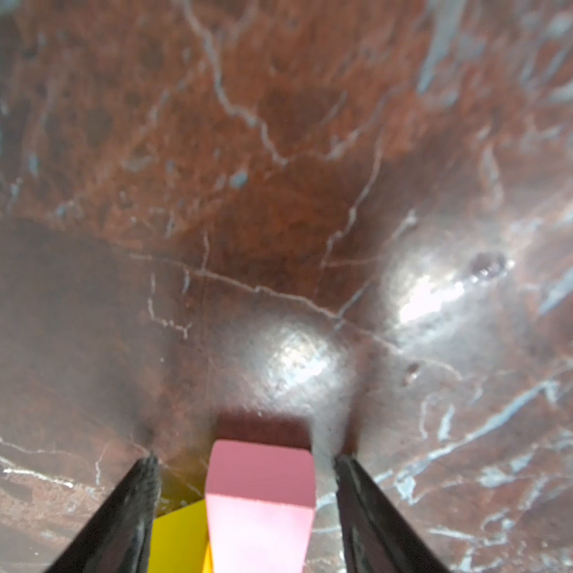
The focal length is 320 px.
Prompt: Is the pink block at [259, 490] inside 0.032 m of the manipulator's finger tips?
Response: yes

